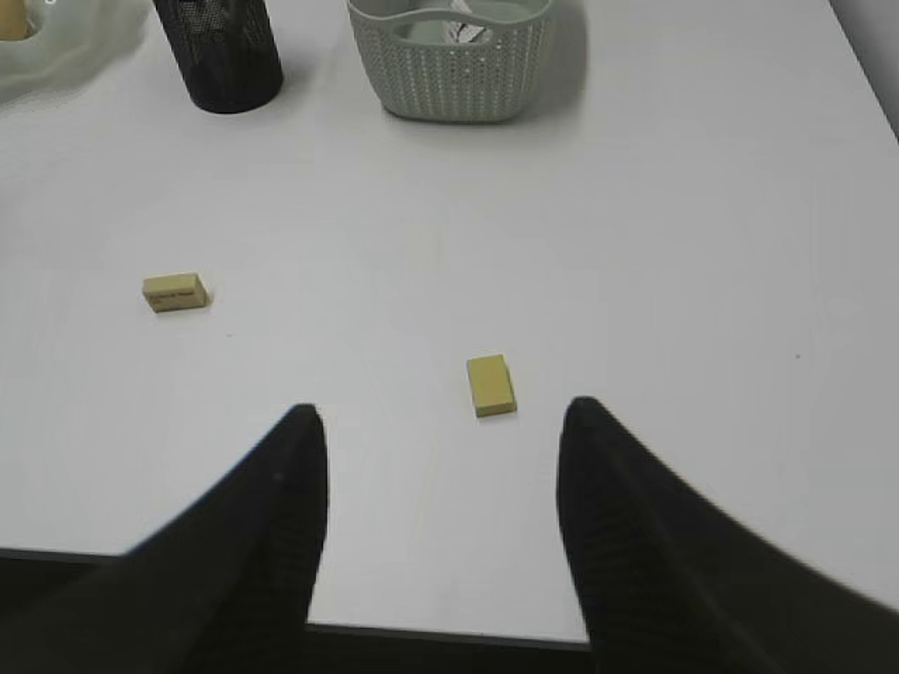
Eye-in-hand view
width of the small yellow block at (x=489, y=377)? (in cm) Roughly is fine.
Just about 2 centimetres.
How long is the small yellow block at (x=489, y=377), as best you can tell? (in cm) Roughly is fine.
About 3 centimetres.
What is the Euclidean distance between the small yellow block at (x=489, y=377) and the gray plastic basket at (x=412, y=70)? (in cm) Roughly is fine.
Somewhere around 24 centimetres.
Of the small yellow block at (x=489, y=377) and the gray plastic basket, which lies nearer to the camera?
Looks like the small yellow block.
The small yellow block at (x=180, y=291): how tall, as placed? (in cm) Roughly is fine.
It's 2 centimetres tall.
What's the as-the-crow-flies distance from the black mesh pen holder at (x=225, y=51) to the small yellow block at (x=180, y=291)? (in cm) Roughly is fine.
About 21 centimetres.
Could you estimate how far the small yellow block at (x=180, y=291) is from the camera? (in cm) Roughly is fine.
42 centimetres.
